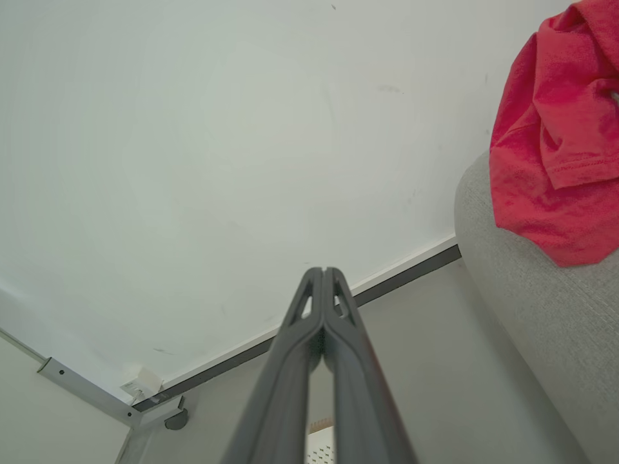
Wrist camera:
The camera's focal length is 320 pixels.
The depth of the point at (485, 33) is 53.8 cm.
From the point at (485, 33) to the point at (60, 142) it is 82.1 cm.
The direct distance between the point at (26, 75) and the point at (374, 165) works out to 66.8 cm.
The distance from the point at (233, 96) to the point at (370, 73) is 25.1 cm.
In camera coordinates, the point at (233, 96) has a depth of 60.4 cm.
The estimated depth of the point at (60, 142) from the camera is 65.4 cm.
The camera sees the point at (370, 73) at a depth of 57.6 cm.
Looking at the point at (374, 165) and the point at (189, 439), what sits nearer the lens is the point at (374, 165).
